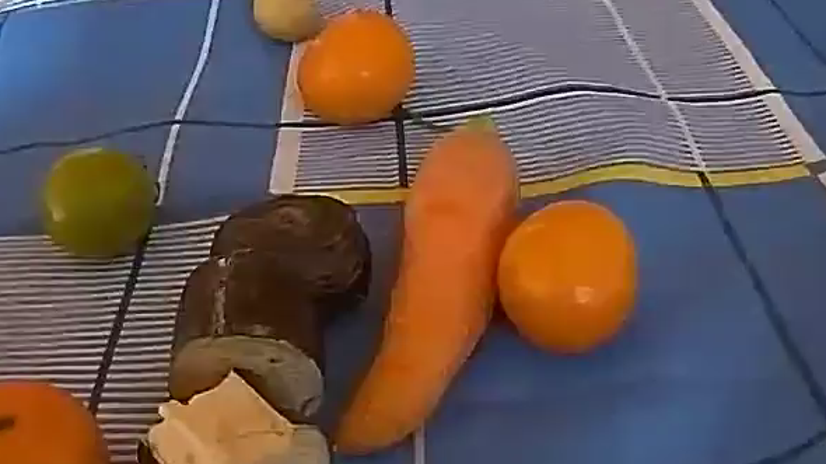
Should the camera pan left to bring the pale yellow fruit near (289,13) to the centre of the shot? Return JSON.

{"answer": "yes"}

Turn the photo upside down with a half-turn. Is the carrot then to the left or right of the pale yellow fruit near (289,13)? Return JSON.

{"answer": "left"}

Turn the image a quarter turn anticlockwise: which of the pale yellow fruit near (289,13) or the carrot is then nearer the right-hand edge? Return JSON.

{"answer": "the carrot"}

